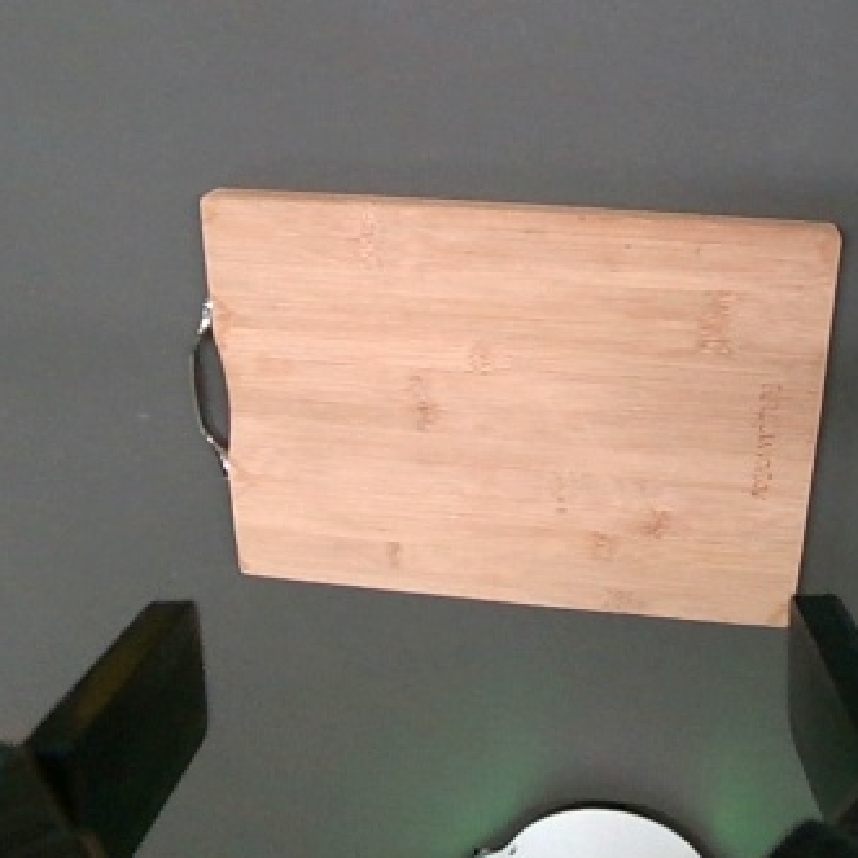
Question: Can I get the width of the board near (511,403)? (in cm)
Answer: 32.6

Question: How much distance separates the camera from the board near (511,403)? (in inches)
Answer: 21.4

